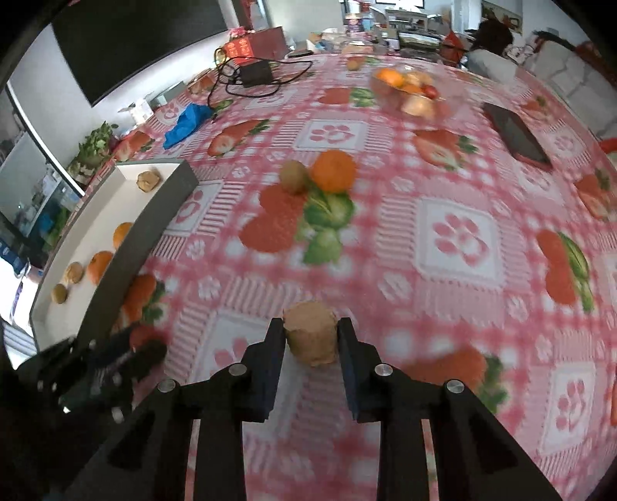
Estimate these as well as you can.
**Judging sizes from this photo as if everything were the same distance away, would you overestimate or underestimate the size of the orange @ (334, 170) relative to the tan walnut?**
underestimate

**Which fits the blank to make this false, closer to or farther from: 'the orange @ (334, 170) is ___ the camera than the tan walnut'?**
closer to

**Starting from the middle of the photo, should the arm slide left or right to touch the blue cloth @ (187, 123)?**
left

